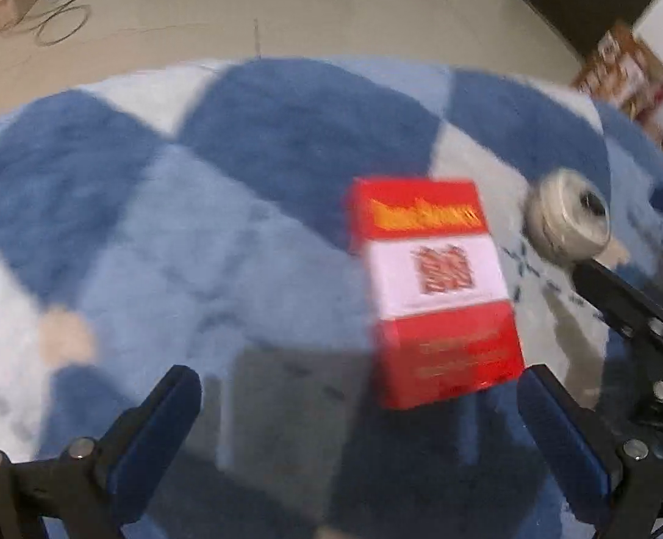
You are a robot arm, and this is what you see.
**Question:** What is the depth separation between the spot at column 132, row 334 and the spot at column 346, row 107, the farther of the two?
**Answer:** 5.0 centimeters

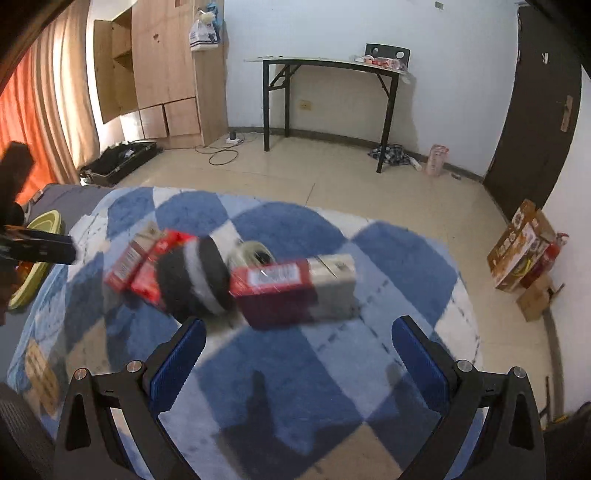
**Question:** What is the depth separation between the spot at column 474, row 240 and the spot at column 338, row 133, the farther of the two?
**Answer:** 72.8 centimeters

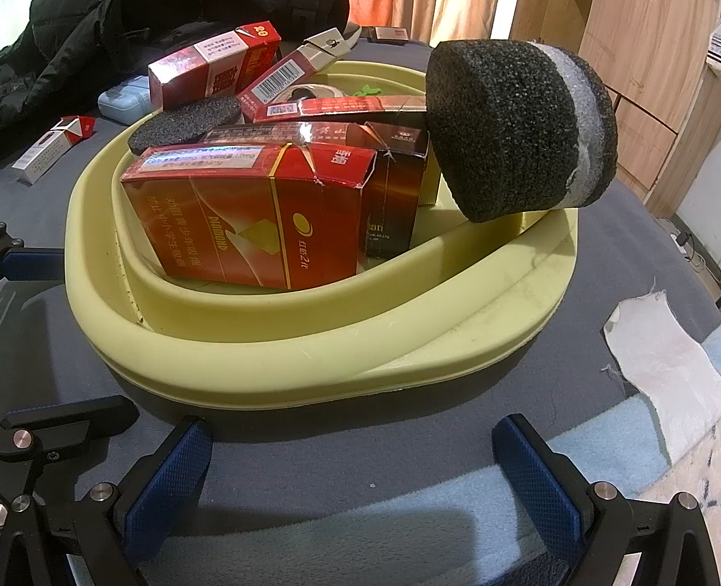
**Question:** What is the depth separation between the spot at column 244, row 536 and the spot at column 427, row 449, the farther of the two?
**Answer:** 2.6 centimeters

